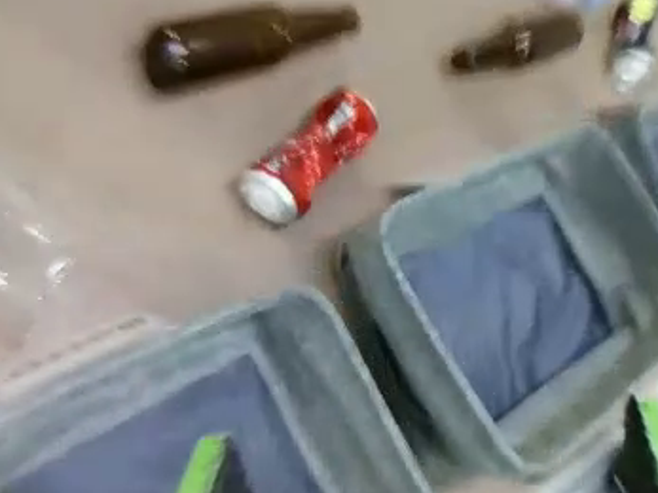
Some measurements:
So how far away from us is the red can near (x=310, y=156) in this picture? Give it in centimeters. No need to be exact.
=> 52 centimeters
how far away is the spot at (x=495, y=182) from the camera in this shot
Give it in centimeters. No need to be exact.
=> 63 centimeters
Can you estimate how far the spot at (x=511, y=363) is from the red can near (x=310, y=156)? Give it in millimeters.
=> 254 millimeters
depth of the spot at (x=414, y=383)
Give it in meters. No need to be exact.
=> 0.49 meters
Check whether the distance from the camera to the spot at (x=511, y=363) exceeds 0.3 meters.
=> yes
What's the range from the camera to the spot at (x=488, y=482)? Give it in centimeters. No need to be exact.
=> 55 centimeters
